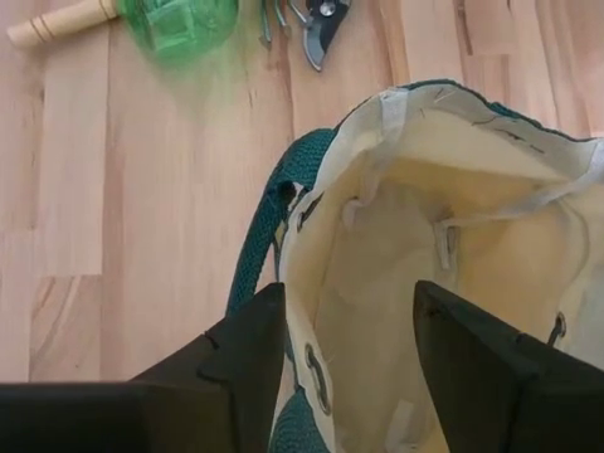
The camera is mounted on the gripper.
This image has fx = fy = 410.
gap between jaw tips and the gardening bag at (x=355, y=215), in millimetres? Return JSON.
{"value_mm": 180}
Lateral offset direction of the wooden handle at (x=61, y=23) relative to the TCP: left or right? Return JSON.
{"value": "left"}
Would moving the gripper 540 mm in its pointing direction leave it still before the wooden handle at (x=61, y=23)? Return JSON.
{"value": false}
